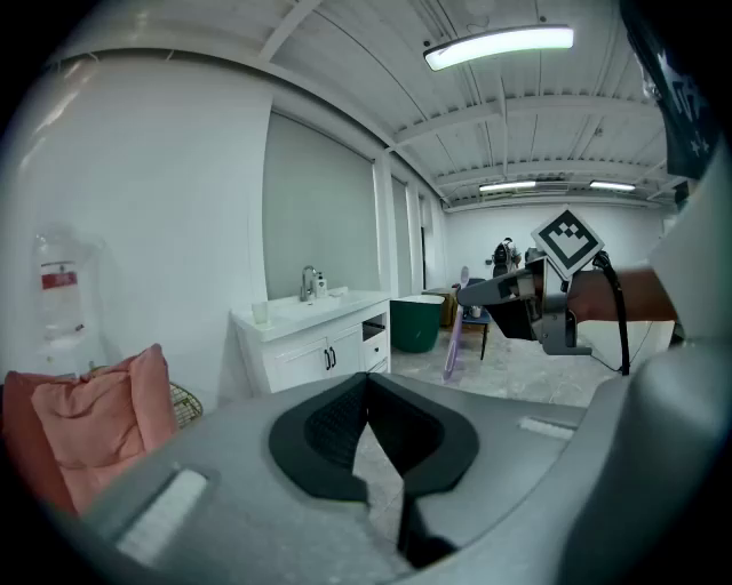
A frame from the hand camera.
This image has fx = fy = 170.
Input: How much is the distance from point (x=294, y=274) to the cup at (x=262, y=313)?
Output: 2.2 ft
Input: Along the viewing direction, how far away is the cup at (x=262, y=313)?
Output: 2.4 ft
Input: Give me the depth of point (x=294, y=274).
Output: 4.4 ft
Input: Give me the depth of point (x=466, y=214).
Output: 13.6 ft
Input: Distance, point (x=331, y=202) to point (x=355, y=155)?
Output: 3.0 ft
